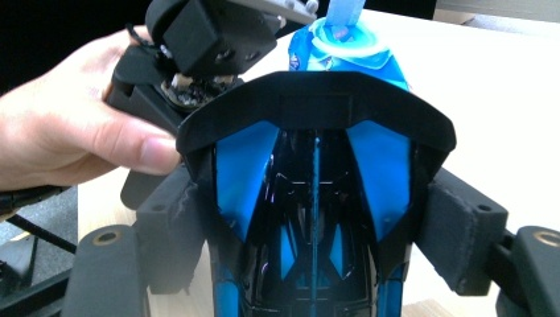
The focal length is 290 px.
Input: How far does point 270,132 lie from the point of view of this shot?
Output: Along the camera's viewing axis, point 270,132 is 7.0cm out.
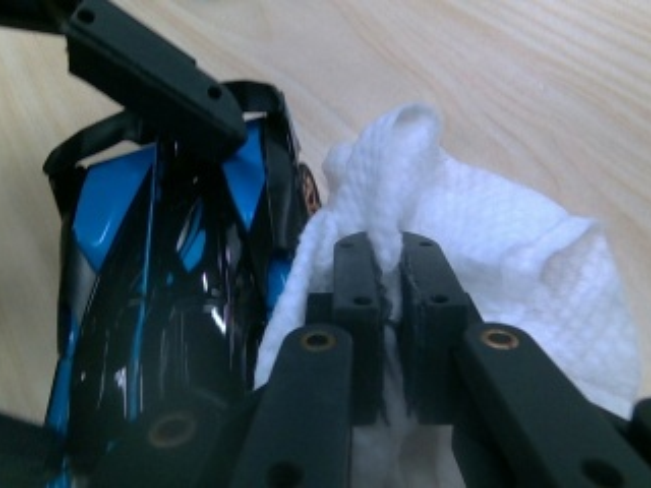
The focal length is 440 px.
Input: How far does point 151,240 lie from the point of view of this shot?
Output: Along the camera's viewing axis, point 151,240 is 10.0cm out.
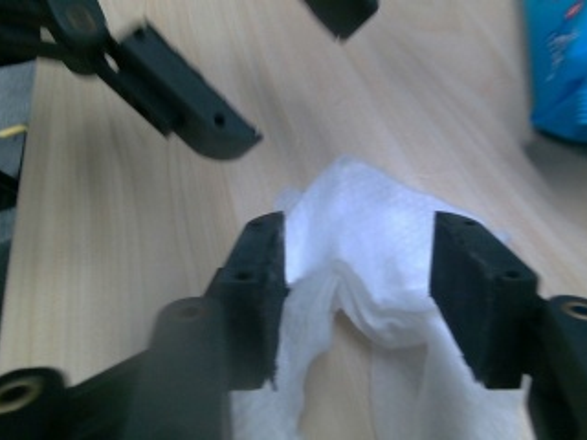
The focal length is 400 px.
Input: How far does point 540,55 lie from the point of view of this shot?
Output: Along the camera's viewing axis, point 540,55 is 17.2cm out.
